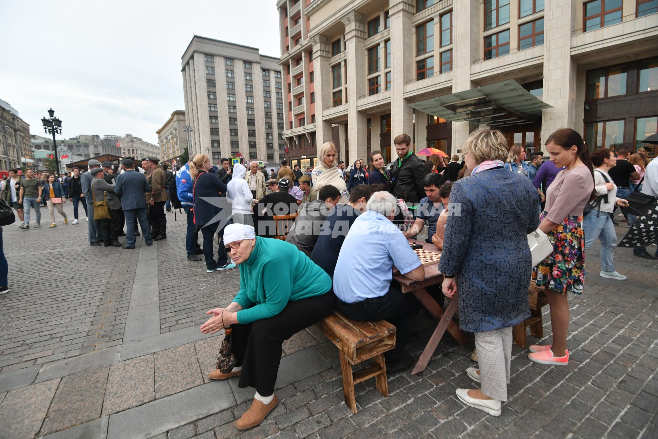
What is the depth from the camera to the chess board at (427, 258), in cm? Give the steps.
Edge pixels: (414, 251), (440, 258)
Real size across the view ≈ 25.5 cm
Size in pixels = √((440 - 414)² + (258 - 251)²) = 27 px
Focal length ≈ 320 px
Depth = focal length × real size / size in pixels = 320 × 25.5 / 27 = 302.2 cm
